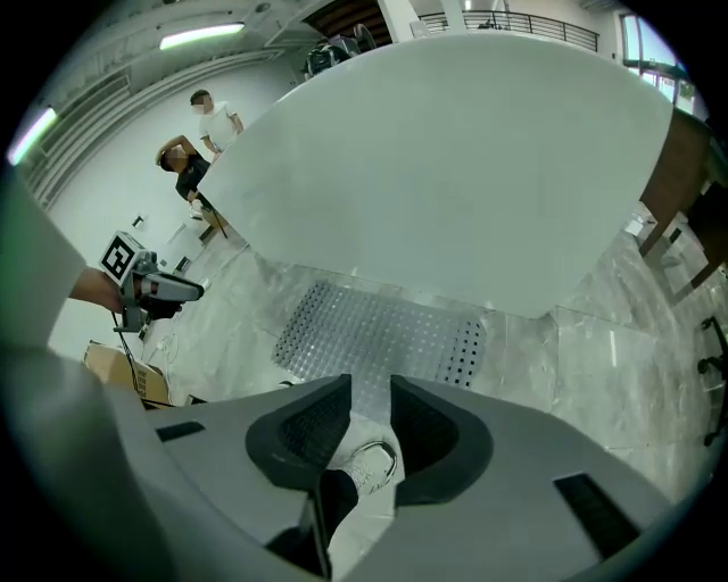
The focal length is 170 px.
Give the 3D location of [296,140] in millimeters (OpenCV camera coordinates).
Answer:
(-137, -304, 257)

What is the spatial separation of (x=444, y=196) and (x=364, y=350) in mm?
448

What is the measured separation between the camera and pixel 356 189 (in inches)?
12.63

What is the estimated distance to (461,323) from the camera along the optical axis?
1.518ft

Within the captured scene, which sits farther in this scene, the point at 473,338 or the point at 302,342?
the point at 302,342

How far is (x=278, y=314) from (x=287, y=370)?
265mm

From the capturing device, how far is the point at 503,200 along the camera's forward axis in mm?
209

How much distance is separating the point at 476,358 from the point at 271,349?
0.716m

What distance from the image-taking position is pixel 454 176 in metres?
0.219

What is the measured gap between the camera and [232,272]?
1.109 meters

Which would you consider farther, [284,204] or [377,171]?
[284,204]

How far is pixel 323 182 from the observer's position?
0.333 meters

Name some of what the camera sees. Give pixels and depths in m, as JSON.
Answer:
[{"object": "mat", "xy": [381, 331], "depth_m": 0.527}]

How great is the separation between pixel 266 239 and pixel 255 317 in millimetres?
385

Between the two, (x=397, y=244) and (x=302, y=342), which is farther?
(x=302, y=342)

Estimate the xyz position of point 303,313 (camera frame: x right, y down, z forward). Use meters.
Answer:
(-0.250, 0.073, 0.657)

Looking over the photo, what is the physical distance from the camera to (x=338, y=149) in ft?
0.830

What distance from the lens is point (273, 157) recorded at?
30.9 cm
